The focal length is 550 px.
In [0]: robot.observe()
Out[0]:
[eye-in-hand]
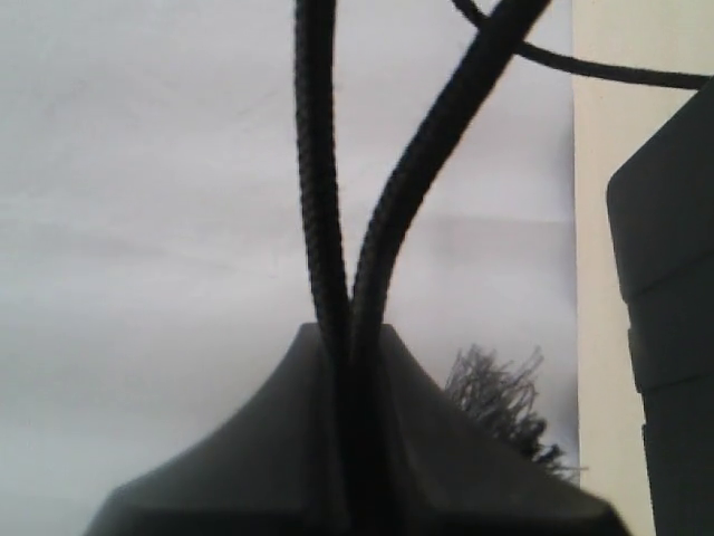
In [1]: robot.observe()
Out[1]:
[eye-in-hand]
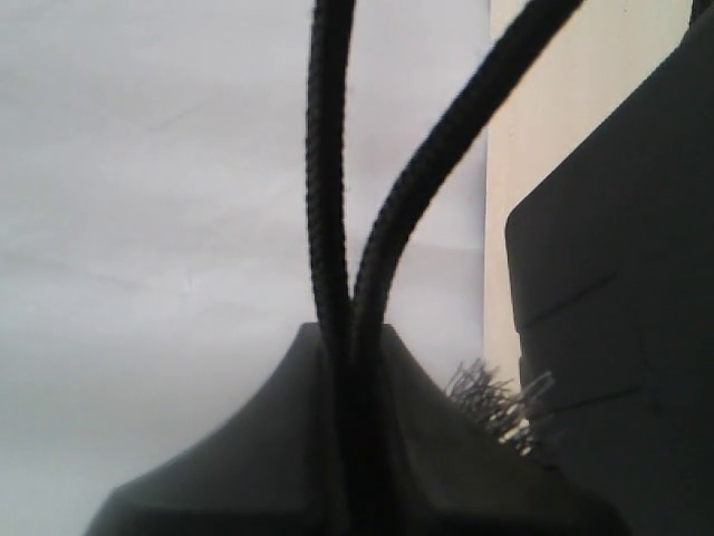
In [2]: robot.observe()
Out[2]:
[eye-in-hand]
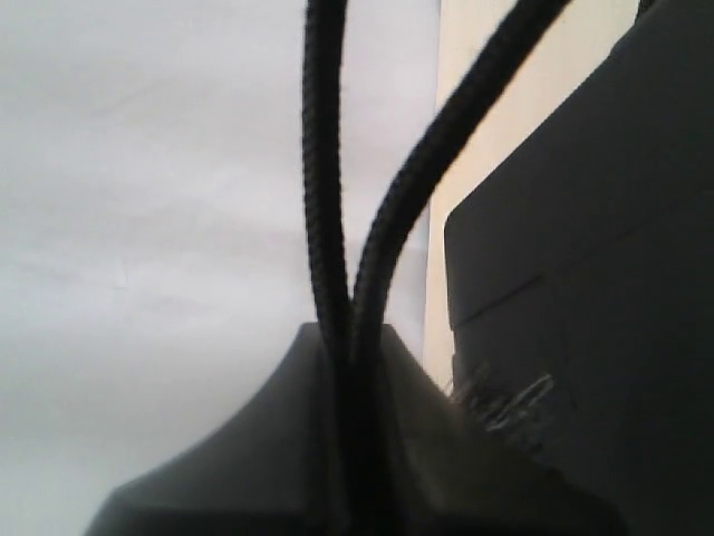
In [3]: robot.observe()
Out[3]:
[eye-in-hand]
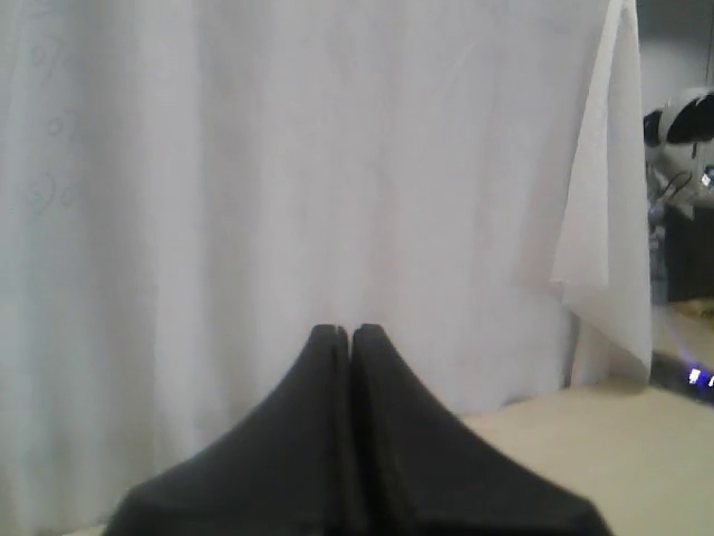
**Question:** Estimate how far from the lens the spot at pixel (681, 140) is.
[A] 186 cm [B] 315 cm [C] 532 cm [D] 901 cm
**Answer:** A

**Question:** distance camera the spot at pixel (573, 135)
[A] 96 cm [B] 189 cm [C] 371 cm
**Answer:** A

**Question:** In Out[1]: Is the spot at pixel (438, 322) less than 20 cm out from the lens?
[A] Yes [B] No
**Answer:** B

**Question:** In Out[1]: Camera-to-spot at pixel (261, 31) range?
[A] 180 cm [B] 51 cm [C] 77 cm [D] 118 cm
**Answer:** B

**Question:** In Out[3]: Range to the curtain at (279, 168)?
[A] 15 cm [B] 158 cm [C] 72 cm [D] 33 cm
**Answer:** C

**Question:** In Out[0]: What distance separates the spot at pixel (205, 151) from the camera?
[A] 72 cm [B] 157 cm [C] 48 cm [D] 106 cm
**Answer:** C

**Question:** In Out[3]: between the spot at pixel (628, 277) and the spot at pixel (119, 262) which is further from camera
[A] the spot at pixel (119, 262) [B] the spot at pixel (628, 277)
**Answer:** B

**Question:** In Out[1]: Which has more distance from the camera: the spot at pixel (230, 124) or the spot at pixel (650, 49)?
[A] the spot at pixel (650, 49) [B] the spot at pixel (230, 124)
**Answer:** B

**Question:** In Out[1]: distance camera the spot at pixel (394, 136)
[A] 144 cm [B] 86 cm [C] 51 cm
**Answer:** C

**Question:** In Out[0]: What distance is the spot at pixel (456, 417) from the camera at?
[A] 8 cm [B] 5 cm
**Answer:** A

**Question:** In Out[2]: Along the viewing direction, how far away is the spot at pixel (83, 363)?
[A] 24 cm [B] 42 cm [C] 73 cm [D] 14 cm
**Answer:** B

